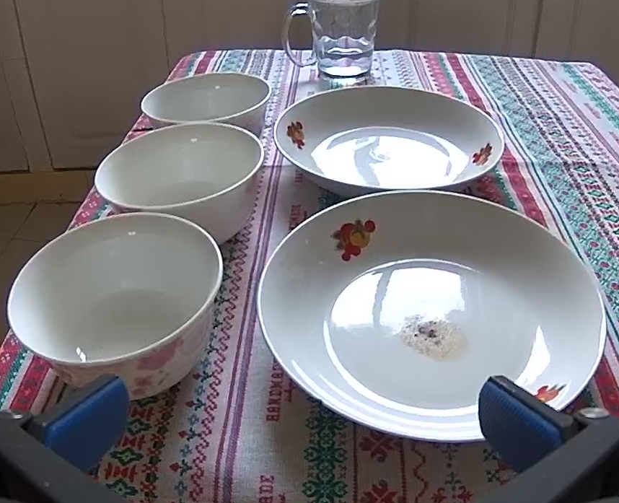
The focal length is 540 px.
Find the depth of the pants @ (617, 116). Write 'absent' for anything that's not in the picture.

absent

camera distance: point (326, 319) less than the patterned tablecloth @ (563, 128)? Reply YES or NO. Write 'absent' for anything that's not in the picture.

YES

